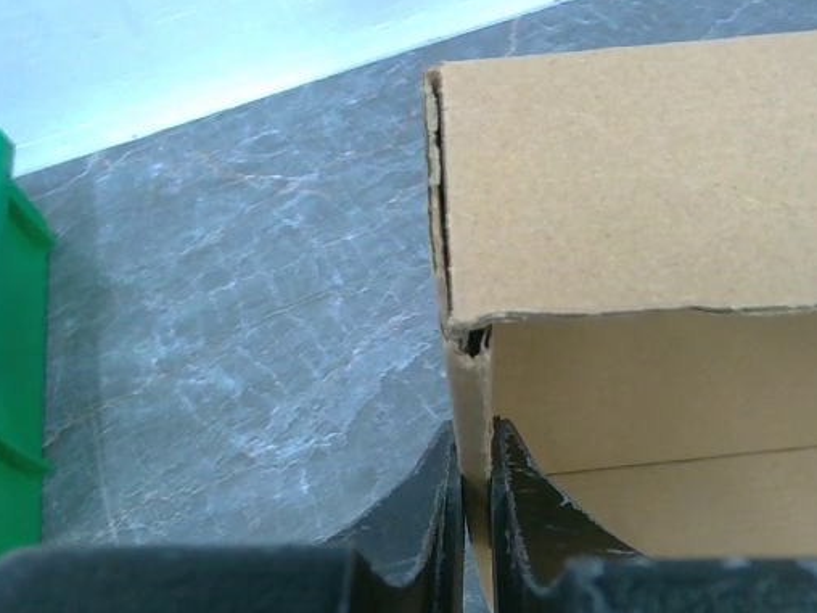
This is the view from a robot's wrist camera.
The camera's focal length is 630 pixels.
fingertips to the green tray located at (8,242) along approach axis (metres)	0.168
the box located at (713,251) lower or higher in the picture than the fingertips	higher
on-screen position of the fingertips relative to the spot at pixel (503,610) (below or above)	above
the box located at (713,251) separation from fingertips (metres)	0.081
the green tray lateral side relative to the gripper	left
